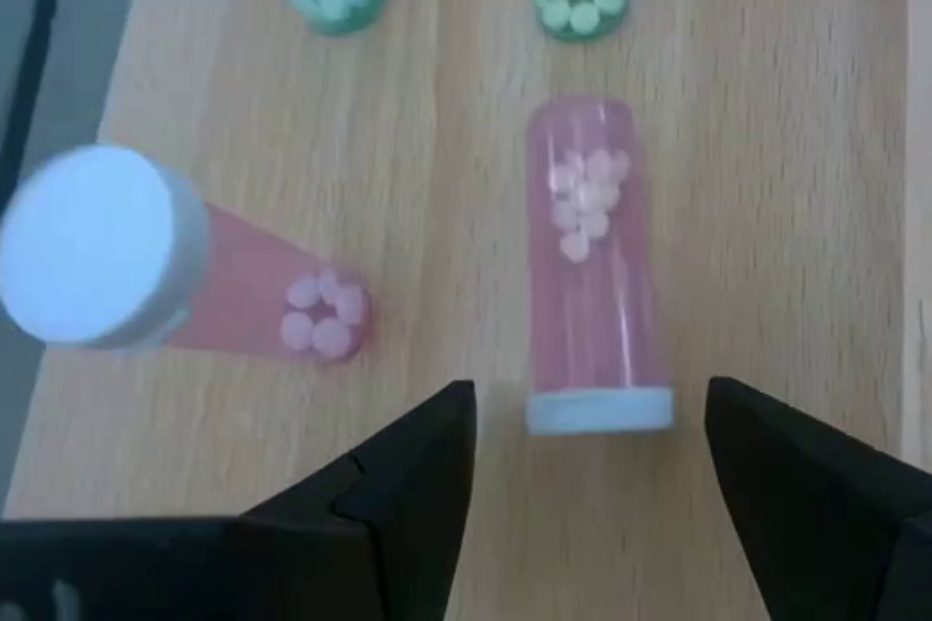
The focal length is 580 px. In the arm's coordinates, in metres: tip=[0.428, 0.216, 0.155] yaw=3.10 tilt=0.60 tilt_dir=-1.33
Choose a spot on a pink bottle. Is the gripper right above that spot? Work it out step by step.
Pink bottle: pixel (600, 391)
Spot straight below the gripper: (591, 406)
Offset right in the picture ≈ 0.002 m
Offset up in the picture ≈ 0.002 m
Picture right, in the arm's axes = (cos(yaw), sin(yaw)) = (cos(3.10), sin(3.10)) = (-0.999, 0.042)
Picture up, in the arm's axes = (-sin(yaw), cos(yaw)) = (-0.042, -0.999)
Move = offset right × picture right + offset up × picture up = 0.002 × (-0.999, 0.042) + 0.002 × (-0.042, -0.999) = (-0.002, -0.002) m
Target = tip + move = (0.428, 0.216) + (-0.002, -0.002) = (0.426, 0.214) m
Distance to move = √((-0.002)² + (-0.002)²) = 0.003 m
Lined up (within 0.02 m)? 0.003 < 0.02, so yes
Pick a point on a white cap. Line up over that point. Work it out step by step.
White cap: pixel (100, 256)
Spot straight below the gripper: (591, 406)
Offset right in the picture ≈ -0.055 m
Offset up in the picture ≈ 0.016 m
Picture right, in the arm's axes = (cos(yaw), sin(yaw)) = (cos(3.10), sin(3.10)) = (-0.999, 0.042)
Picture up, in the arm's axes = (-sin(yaw), cos(yaw)) = (-0.042, -0.999)
Move = offset right × picture right + offset up × picture up = -0.055 × (-0.999, 0.042) + 0.016 × (-0.042, -0.999) = (0.054, -0.018) m
Target = tip + move = (0.428, 0.216) + (0.054, -0.018) = (0.482, 0.198) m
Distance to move = √(0.054² + (-0.018)²) = 0.057 m
Already lined up (within 0.02 m)? 0.057 ≥ 0.02, so no
